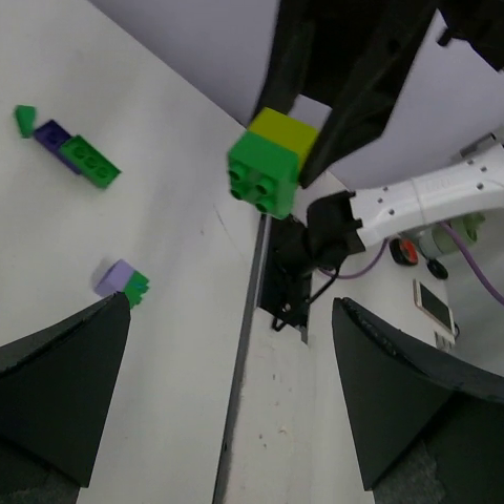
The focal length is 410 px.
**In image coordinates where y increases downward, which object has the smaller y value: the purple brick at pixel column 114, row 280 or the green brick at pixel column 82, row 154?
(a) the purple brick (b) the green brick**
(b)

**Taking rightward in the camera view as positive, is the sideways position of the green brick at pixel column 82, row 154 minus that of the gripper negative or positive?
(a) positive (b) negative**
(b)

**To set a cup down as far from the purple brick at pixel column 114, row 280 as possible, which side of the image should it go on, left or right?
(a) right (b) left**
(a)

